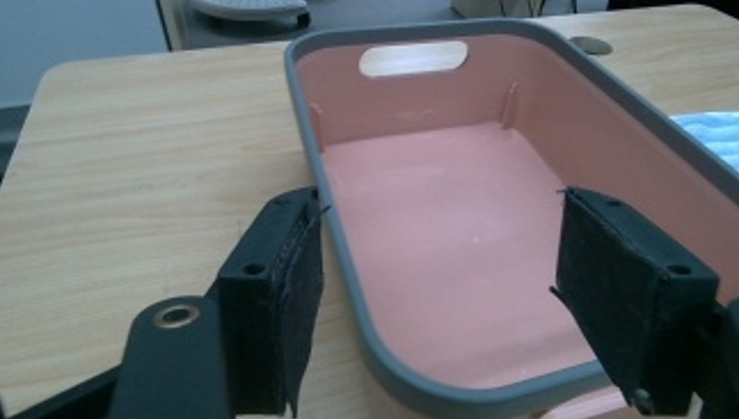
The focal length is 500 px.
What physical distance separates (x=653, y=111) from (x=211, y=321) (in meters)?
0.276

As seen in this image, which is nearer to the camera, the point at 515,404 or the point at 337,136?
the point at 515,404

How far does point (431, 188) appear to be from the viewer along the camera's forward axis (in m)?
0.346

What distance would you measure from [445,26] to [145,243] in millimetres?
247

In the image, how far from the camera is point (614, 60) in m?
0.511

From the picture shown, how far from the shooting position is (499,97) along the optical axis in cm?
39.0

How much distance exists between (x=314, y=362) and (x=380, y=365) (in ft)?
0.348

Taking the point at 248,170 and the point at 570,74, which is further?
the point at 248,170

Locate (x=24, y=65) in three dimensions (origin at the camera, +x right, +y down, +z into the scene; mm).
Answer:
(-858, -359, 1253)

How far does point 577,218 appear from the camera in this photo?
9.2 centimetres

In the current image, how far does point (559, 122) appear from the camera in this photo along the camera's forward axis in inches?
13.61

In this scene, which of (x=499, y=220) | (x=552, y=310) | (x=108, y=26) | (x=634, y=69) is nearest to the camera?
(x=552, y=310)

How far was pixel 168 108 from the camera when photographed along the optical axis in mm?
420

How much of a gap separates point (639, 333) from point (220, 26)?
2036mm

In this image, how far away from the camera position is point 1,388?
0.241 meters

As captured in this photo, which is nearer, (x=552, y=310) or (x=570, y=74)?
(x=552, y=310)

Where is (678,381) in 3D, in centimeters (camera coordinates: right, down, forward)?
(4.6, 2.6, 7.2)

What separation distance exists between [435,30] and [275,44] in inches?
8.87

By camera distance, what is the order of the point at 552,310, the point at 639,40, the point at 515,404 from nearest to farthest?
the point at 515,404
the point at 552,310
the point at 639,40

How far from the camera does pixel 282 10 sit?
1.837 meters

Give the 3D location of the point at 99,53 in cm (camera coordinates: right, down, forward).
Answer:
(-70.1, -40.5, 130.3)

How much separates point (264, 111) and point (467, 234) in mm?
210

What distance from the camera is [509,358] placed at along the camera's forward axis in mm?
252
